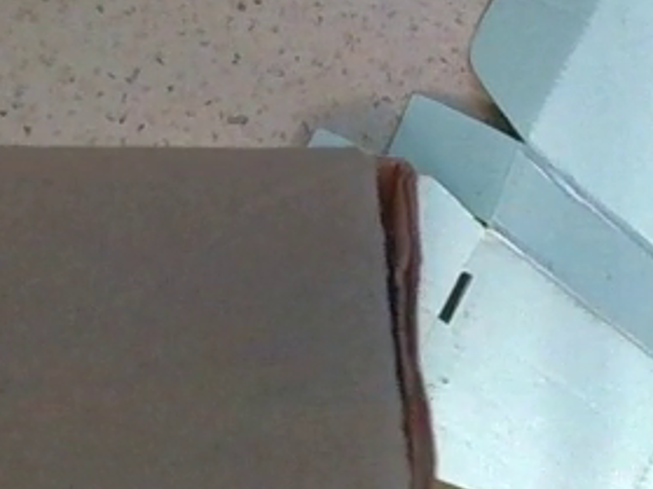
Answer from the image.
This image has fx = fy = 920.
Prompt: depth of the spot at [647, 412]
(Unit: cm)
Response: It's 39.1 cm away.

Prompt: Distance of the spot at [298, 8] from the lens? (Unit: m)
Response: The spot at [298, 8] sits about 0.318 m away.

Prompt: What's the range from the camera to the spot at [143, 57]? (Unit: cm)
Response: Its depth is about 29.0 cm.

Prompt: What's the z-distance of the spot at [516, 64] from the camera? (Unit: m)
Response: It's 0.356 m away.

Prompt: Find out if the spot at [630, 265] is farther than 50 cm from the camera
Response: no

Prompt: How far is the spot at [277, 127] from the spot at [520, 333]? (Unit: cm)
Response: Just about 12.2 cm.

